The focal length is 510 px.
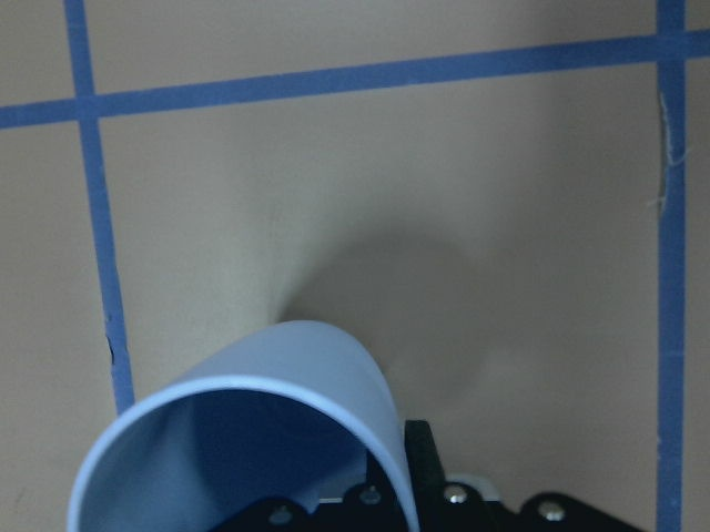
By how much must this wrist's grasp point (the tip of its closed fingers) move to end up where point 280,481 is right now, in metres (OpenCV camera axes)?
(-0.042, 0.023, 0.033)

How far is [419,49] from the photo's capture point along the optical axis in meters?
0.200

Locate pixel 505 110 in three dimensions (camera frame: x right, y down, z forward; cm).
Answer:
(5.7, -6.1, 20.0)

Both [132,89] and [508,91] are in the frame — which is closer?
[508,91]

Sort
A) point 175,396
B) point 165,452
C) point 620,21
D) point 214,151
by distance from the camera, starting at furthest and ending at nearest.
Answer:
point 214,151
point 620,21
point 165,452
point 175,396

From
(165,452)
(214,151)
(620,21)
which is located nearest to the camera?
(165,452)

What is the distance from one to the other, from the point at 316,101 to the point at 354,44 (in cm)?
2.6

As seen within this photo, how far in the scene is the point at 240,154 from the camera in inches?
8.55

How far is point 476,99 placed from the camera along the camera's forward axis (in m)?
0.201

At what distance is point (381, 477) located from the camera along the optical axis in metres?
0.123

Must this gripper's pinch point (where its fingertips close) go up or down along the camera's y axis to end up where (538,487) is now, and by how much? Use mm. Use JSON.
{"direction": "down", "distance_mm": 36}

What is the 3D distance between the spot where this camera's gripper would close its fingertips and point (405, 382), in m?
0.062

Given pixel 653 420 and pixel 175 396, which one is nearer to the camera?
pixel 175 396

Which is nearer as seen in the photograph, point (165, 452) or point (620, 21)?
point (165, 452)

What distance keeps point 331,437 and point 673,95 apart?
190 mm

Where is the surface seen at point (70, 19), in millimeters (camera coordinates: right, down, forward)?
(-122, -106, 218)

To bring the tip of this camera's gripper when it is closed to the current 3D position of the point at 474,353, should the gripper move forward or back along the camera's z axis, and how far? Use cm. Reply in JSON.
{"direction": "forward", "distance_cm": 5.5}

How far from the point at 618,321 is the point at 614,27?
0.369 feet

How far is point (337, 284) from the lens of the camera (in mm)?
220

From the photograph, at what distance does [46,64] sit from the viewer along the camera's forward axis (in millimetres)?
223

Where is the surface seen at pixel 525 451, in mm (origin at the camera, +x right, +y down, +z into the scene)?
(71, 78, 218)

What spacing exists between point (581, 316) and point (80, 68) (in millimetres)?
235

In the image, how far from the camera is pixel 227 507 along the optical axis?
0.171 meters

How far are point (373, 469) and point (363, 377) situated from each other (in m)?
0.042

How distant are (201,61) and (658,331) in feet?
0.706

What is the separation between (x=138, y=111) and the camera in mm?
221

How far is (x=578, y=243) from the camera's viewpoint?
20.3 cm
